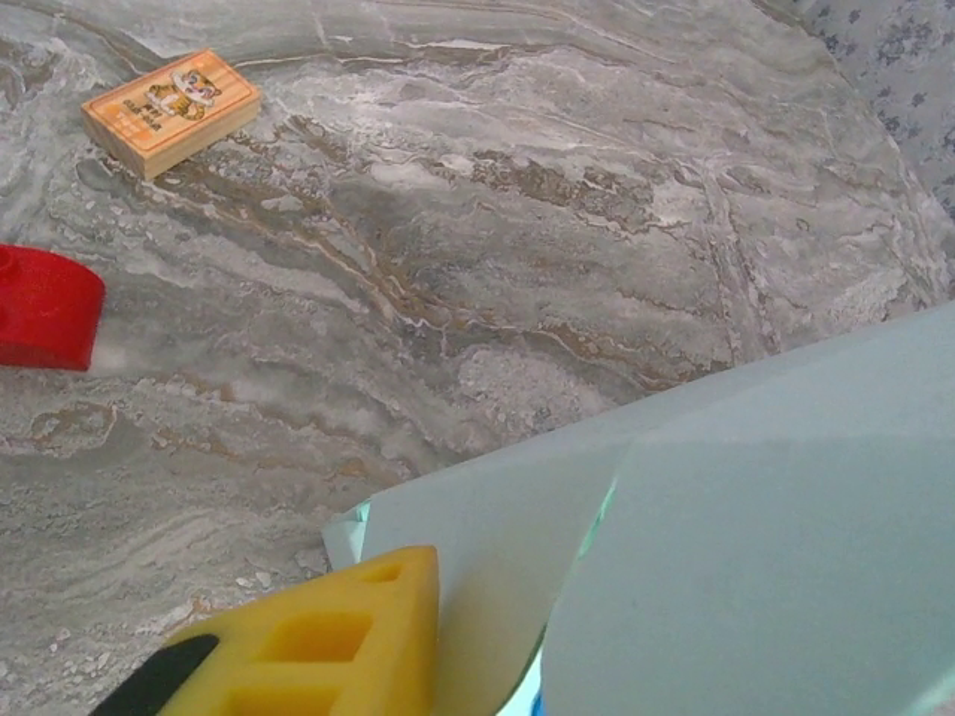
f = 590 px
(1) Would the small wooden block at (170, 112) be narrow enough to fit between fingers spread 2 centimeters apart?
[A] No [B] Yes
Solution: A
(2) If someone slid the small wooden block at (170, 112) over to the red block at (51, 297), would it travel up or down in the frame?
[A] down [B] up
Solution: A
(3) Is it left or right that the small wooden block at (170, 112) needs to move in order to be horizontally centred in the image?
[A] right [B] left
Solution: A
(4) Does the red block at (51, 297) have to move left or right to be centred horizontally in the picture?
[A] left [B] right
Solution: B
